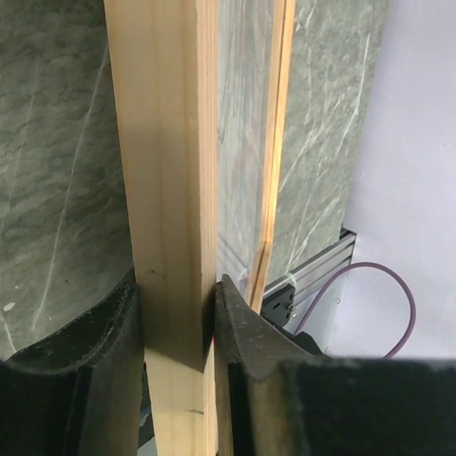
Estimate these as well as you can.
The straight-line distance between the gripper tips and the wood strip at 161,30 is 8.6 cm.
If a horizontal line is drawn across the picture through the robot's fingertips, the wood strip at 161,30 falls above it.
